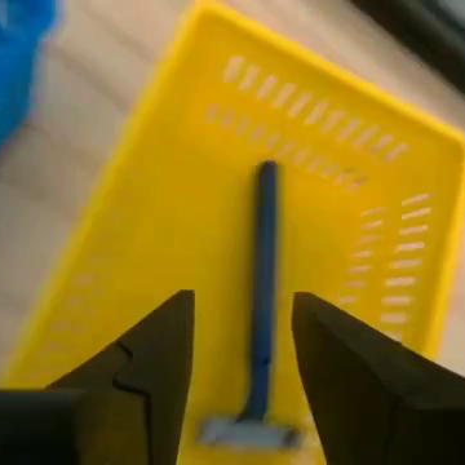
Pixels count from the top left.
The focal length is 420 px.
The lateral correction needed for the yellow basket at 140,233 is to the left.
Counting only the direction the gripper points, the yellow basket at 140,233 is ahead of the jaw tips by 2.3 inches.
